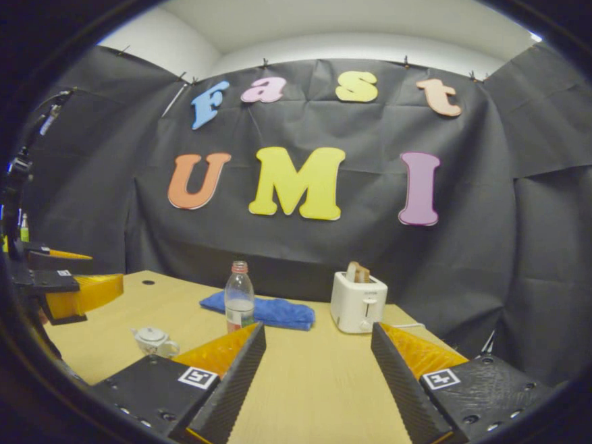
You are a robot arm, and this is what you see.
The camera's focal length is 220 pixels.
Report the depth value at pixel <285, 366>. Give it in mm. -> Pixel <285, 366> sits about 364 millimeters away.
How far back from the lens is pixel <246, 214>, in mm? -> Estimated at 887 millimeters.
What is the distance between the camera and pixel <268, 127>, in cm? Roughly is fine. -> Approximately 92 centimeters.
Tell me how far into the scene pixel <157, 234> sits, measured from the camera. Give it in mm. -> 923 millimeters.
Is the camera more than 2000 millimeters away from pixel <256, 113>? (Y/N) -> N.
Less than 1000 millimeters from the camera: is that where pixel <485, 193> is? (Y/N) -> Y.
